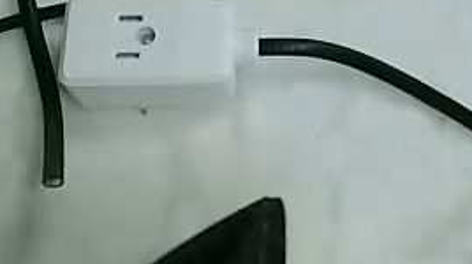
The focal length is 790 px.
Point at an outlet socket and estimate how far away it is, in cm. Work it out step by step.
Pixel: (150, 50)
Edges: (62, 51), (236, 51)
Size in pixels = 236 − 62 = 174 px
Actual size ≈ 4.8 cm
Distance = focal length × actual size ÷ size in pixels = 790 × 4.8 ÷ 174 = 21.8 cm
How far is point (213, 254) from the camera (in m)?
0.120
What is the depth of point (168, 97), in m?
0.224
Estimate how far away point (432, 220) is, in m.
0.220
